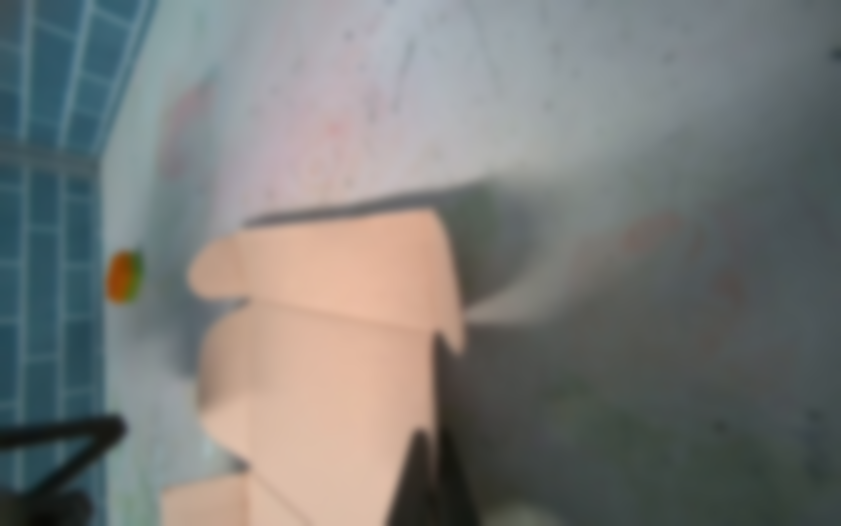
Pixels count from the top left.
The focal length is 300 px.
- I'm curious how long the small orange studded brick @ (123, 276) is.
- 2.7 inches
